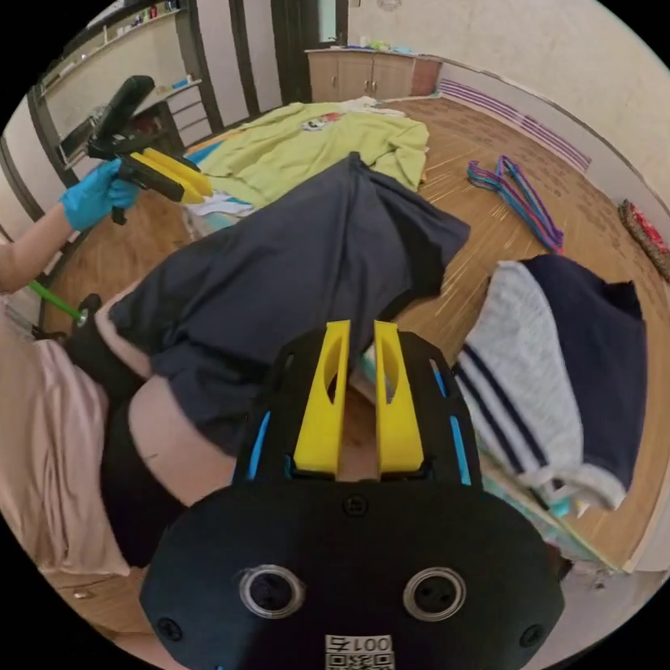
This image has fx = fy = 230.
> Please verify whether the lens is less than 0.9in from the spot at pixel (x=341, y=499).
Nope.
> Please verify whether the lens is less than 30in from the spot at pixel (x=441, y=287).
Yep.
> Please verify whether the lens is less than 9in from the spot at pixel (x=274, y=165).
Nope.
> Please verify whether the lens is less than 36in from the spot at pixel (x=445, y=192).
Yep.
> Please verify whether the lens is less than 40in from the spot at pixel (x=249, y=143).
Yep.
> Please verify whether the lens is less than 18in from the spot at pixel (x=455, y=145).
Nope.
